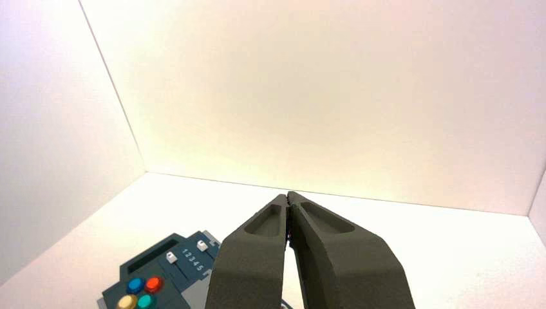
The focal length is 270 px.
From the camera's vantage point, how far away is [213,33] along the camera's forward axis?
26.42 inches

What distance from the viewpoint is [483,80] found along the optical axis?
0.530 m

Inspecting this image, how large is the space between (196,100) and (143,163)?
39.6 cm

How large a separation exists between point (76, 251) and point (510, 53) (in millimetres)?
1063

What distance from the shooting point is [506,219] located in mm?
623

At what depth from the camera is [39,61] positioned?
0.694 meters

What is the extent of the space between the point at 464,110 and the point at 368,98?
19.3 cm

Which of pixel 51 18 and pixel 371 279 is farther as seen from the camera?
pixel 51 18

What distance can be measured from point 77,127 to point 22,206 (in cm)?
24.4

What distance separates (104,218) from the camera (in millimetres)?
816

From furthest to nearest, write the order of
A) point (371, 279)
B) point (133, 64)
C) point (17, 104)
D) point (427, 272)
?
point (133, 64), point (17, 104), point (427, 272), point (371, 279)

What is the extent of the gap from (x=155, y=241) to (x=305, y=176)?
1.414ft

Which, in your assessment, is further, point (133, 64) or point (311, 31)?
point (133, 64)

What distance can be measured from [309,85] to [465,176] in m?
0.419

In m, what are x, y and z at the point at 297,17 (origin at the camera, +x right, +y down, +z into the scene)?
(0.055, -0.294, 0.591)

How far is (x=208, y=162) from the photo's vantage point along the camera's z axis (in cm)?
87.9

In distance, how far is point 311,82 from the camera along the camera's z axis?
644mm

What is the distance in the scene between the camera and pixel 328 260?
0.244 ft

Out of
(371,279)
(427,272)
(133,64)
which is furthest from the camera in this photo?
(133,64)

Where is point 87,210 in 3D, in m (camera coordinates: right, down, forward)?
(-0.559, 0.177, 0.826)

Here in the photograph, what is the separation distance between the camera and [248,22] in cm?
62.9

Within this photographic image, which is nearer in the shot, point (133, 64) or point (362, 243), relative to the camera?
point (362, 243)

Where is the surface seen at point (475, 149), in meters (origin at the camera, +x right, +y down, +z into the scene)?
(0.445, -0.007, 0.593)
